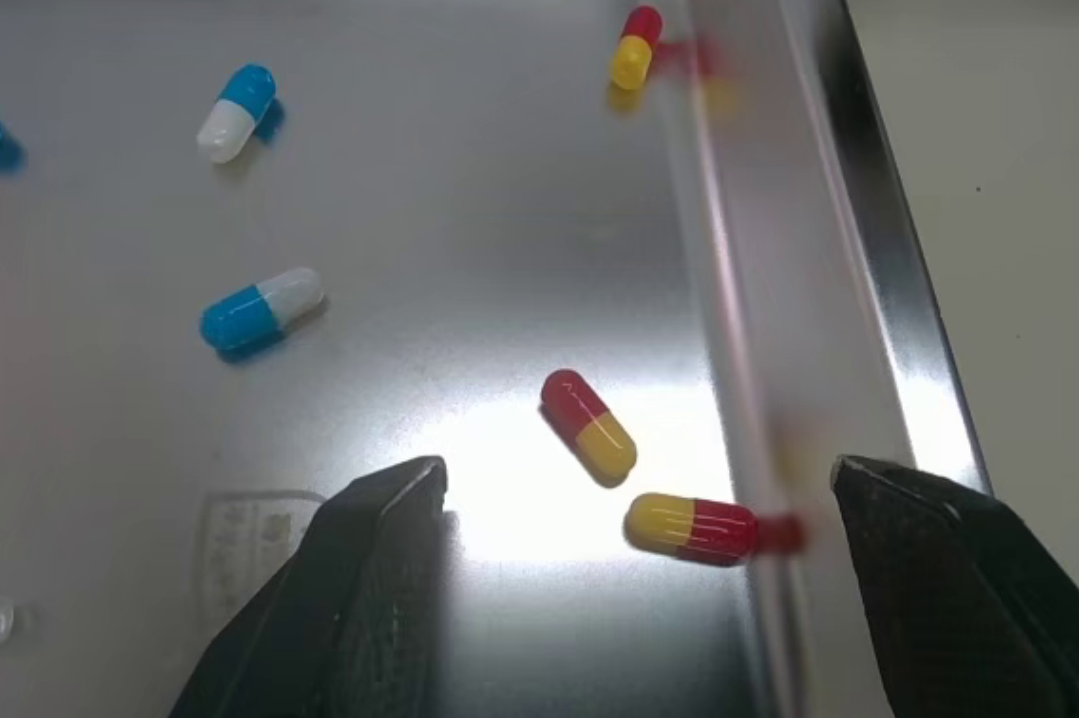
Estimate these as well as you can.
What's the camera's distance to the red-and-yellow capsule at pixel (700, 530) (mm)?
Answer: 112 millimeters
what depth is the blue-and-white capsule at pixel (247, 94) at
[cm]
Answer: 13.3 centimeters
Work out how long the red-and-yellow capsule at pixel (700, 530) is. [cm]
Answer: 2.0 centimeters
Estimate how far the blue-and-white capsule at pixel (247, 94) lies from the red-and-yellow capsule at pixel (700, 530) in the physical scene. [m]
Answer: 0.110 meters
